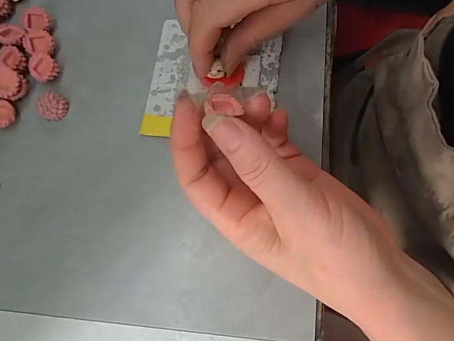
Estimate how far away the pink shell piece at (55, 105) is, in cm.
23.6
